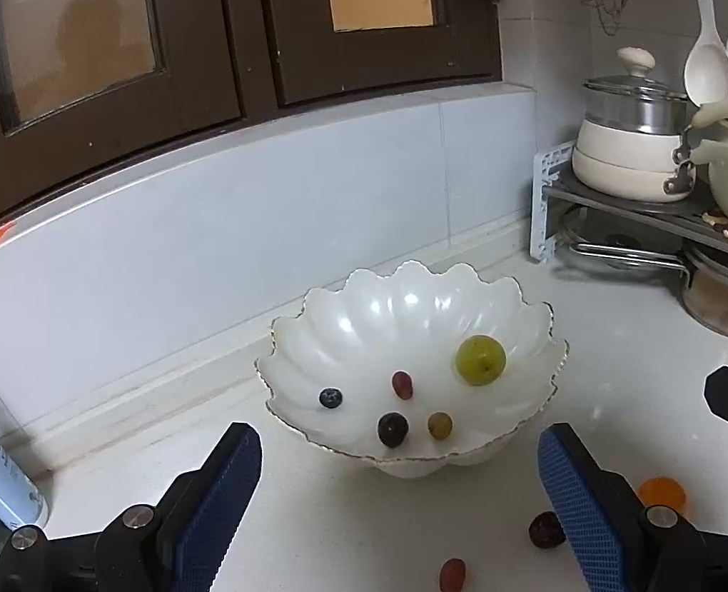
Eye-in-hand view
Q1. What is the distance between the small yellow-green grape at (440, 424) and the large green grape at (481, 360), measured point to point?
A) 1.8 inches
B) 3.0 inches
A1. B) 3.0 inches

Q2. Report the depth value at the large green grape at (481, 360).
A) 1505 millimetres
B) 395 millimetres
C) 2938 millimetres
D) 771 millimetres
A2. B) 395 millimetres

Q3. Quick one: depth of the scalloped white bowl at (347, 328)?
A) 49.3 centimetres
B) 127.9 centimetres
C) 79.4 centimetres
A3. A) 49.3 centimetres

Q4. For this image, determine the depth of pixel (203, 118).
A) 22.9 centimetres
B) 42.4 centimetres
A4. B) 42.4 centimetres

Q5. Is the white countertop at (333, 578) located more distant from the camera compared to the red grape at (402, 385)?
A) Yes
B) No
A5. B) No

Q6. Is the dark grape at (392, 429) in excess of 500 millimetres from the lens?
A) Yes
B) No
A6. B) No

